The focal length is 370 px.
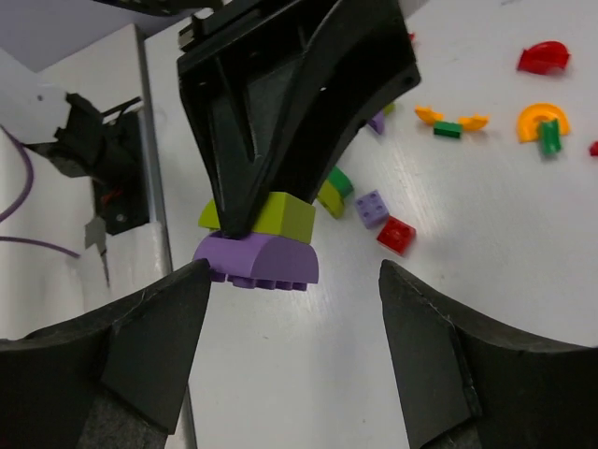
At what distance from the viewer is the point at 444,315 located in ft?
0.29

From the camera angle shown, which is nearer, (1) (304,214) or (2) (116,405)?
(2) (116,405)

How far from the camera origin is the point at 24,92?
37.9 cm

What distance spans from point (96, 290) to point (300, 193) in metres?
0.46

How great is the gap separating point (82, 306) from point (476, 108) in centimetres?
59.5

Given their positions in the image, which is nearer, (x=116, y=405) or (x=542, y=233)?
(x=116, y=405)

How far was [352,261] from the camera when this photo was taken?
16.56 inches

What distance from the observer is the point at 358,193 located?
44.3cm

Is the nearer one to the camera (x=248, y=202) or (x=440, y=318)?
(x=440, y=318)

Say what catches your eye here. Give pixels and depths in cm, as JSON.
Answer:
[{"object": "purple brick", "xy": [257, 263], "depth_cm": 15.1}, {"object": "lime brick", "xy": [281, 218], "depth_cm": 16.2}]

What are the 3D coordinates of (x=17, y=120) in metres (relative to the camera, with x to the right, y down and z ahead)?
(-0.308, -0.109, 0.386)

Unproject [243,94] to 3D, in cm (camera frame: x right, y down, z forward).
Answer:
(-2.9, -5.9, 16.9)

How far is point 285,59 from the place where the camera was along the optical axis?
16.2 cm

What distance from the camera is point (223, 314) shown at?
1.475ft

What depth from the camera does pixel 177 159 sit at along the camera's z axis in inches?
21.48

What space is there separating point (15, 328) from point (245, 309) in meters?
0.39

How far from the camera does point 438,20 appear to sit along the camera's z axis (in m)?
0.48

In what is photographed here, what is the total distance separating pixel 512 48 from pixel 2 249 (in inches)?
32.40
